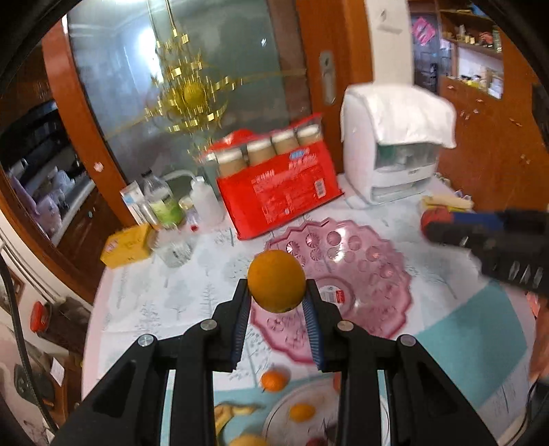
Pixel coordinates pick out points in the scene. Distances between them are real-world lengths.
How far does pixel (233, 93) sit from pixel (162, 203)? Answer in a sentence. I get 34.2 cm.
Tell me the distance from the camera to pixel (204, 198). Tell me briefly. 50.2 cm or so.
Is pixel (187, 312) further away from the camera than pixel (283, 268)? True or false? True.
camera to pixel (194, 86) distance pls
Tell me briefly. Looks like 41.0 cm.
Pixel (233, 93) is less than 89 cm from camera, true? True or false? True.
